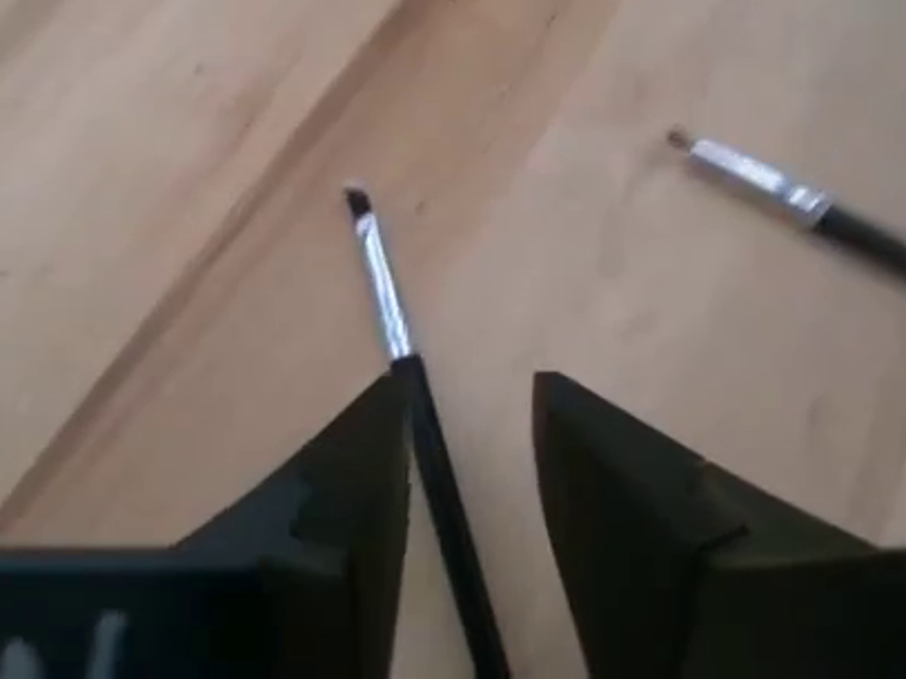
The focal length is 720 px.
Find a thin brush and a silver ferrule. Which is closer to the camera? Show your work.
Thin brush: at (466, 571), depth ≈ 13.1 cm
Silver ferrule: at (798, 199), depth ≈ 16.3 cm
Depths: 13.1 < 16.3
Closer to the camera: thin brush
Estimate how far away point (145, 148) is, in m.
0.159
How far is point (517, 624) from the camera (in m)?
0.129
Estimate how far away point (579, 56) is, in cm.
17.4
